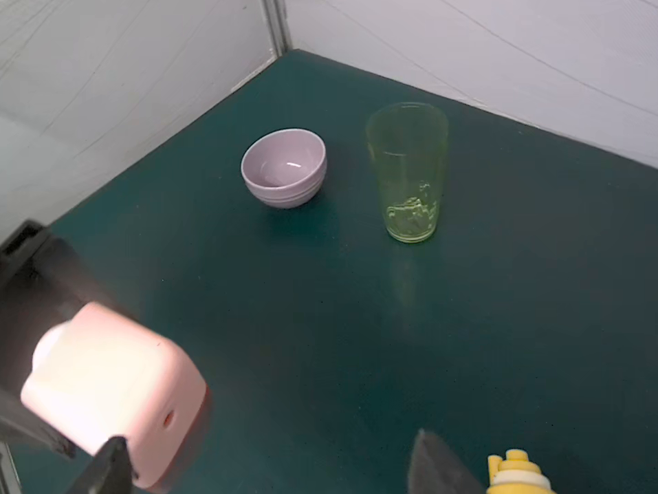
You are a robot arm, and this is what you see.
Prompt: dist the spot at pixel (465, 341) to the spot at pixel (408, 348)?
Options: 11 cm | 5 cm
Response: 5 cm

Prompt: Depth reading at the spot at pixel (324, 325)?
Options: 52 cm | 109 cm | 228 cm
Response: 52 cm

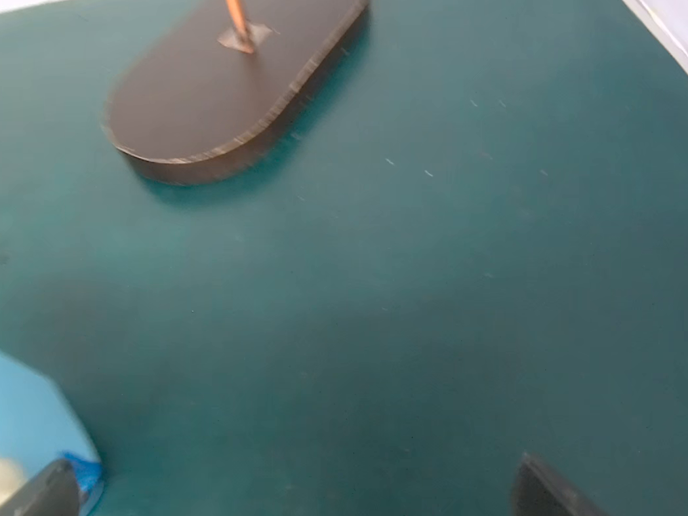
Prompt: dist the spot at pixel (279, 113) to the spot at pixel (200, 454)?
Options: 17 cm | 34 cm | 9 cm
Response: 17 cm

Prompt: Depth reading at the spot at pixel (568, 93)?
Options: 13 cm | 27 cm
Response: 27 cm

